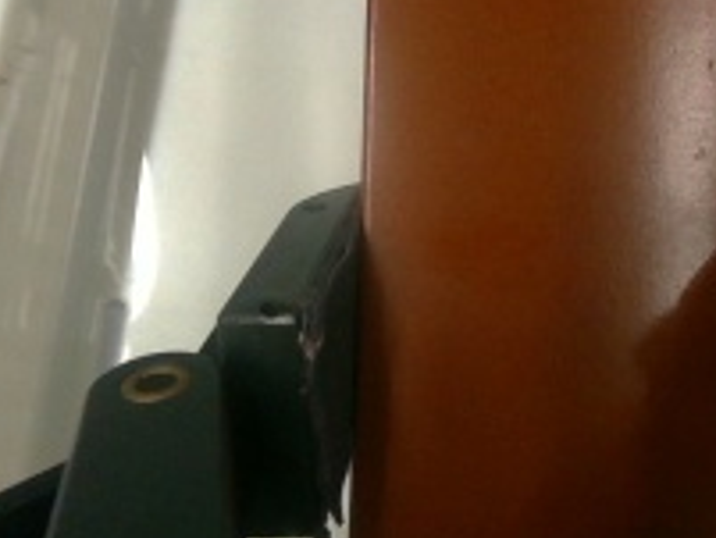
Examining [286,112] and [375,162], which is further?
[286,112]

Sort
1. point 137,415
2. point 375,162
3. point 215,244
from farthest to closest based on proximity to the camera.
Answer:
point 215,244
point 375,162
point 137,415

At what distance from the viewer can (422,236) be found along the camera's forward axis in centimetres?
8.2

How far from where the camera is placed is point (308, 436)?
0.069 m

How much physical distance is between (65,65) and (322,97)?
46 millimetres

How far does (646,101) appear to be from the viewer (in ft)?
0.268

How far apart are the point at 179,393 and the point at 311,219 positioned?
27 millimetres

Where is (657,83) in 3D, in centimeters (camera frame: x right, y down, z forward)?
(3.4, -2.1, 8.2)

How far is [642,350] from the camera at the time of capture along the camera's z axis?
0.256 feet

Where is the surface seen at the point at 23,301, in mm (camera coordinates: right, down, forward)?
(-53, 5, 135)

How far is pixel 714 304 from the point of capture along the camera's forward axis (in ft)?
0.257

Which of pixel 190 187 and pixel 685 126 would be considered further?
pixel 190 187

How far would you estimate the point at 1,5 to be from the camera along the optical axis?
122 mm

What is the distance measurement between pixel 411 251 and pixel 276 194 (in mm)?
74

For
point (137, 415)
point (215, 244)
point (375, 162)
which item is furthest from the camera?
point (215, 244)

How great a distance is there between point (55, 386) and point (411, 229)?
0.082m

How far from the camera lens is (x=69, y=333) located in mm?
143

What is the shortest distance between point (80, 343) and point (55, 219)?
0.86 inches

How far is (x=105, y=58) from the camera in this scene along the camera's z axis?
151mm

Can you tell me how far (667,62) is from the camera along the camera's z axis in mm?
82

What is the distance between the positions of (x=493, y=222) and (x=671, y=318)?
0.021m

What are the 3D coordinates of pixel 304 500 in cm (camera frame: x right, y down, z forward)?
(-0.4, 2.1, 7.2)

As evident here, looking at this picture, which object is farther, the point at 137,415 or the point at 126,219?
the point at 126,219
